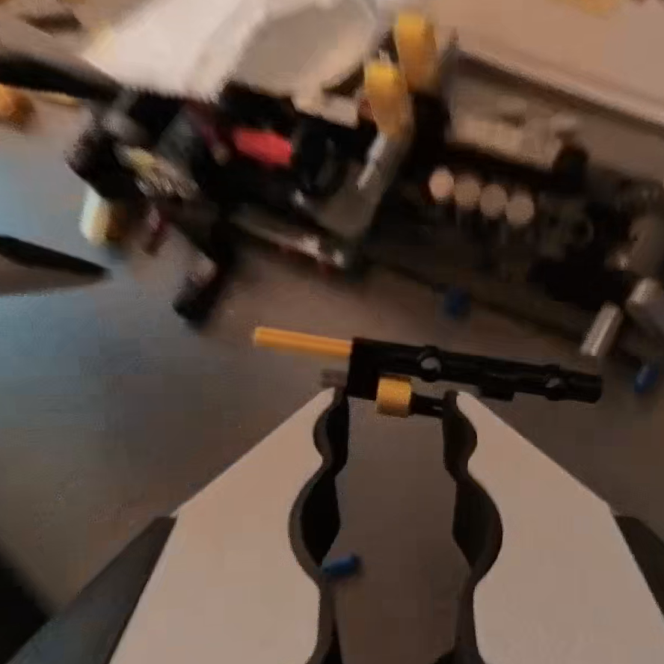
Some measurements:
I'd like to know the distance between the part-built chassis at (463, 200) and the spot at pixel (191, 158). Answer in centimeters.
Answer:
Around 10.3 centimeters, point to point.
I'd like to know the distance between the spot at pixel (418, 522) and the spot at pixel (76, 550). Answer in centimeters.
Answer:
Around 11.8 centimeters, point to point.
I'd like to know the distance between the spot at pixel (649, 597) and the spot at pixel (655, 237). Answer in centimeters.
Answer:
Around 12.6 centimeters, point to point.
